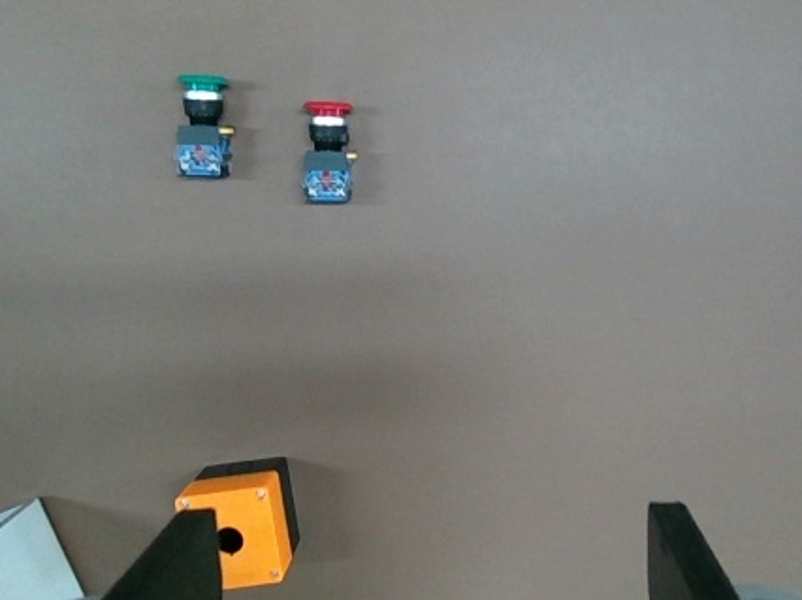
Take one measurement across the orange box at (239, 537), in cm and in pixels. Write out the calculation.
Physical size ≈ 9.3 cm
Opposite edges: (229, 466), (246, 585)
Apparent size = √((246 − 229)² + (585 − 466)²) = 120 px
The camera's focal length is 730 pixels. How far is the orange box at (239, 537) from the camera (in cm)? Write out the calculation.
Depth = focal length × physical size / apparent size = 730 × 9.3 / 120 = 56.6 cm
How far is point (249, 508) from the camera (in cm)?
55.7
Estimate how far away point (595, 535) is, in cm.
63.2
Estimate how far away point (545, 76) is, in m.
0.59
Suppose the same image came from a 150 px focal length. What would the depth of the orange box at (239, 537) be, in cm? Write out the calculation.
Depth = focal length × physical size / apparent size = 150 × 9.3 / 120 = 11.6 cm
